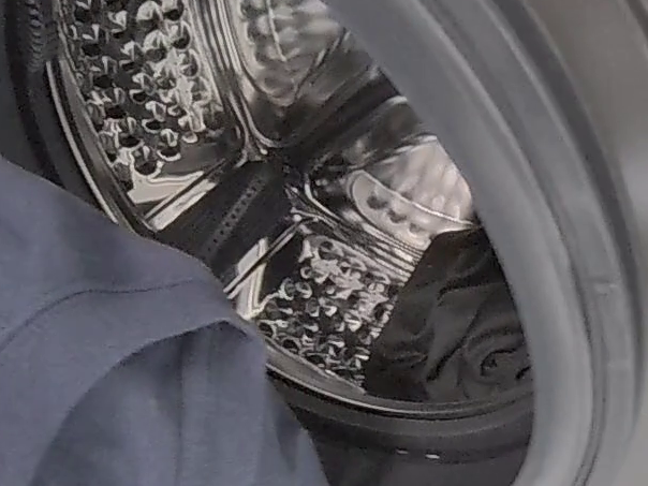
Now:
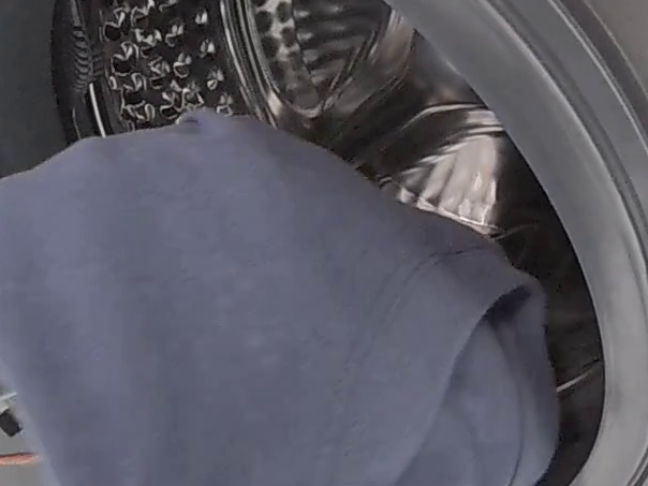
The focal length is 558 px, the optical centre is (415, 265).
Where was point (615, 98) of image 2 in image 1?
[524, 66]
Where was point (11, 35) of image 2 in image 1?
out of view
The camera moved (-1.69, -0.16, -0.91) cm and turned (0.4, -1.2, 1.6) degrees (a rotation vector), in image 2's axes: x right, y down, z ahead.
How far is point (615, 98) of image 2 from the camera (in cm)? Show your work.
Same point in image 1: (524, 66)
Lens distortion: too large to triangulate
Depth ≈ 9.1 cm
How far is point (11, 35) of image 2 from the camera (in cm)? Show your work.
Same point in image 1: out of view, so can't triangulate
Depth ≈ 18.8 cm
